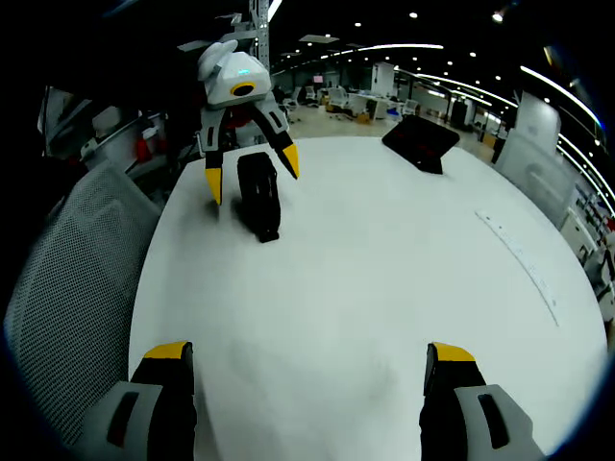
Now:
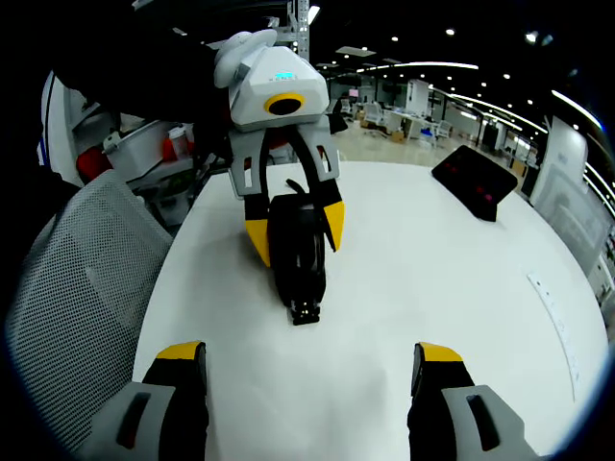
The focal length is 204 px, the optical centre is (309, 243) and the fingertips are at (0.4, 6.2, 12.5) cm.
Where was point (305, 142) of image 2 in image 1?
[261, 112]
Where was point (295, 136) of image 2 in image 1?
[253, 110]
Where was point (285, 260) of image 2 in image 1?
[246, 192]
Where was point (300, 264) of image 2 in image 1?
[259, 191]
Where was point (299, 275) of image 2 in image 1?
[261, 203]
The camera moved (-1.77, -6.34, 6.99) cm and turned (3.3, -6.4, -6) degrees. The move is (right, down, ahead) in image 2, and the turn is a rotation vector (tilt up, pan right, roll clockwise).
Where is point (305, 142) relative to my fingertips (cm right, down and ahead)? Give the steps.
Same point in image 1: (261, 112)
Lens distortion: too large to triangulate
Depth by eye ≈ 16.8 cm
Right of the camera ≈ -0.4 cm
Down from the camera ≈ -9.1 cm
From the fingertips = (right, down, depth) - fingertips = (-0.4, -9.1, 16.8) - (0.4, 6.2, 12.5) = (-0.8, -15.3, 4.3) cm
Between the fingers? no
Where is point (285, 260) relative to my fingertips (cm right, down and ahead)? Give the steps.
Same point in image 1: (246, 192)
Lens distortion: small
With the camera's turn undone = (246, 192) rotated by (-3.3, 6.4, 6) degrees = (276, 201)
Parallax in y = 201 - 260 = -59 px
Pixels from centre = 201 - 243 = -42 px
Depth = (focal length × move down - pixels from centre × move ahead) / parallax = (204 × (-6.34) - (-42) × 6.99) / (-59) = (-1293.36 - (-293.58)) / (-59) = -999.78 / (-59) = 16.9 cm
Right of the camera = (x - centre x) × depth / focal length = (285 - 309) × 16.9 / 204 = -2.0 cm
Down from the camera = (y - centre y) × depth / focal length = (260 - 243) × 16.9 / 204 = 1.4 cm
From the fingertips = (right, down, depth) - fingertips = (-2.0, 1.4, 16.9) - (0.4, 6.2, 12.5) = (-2.4, -4.8, 4.4) cm
Between the fingers? no
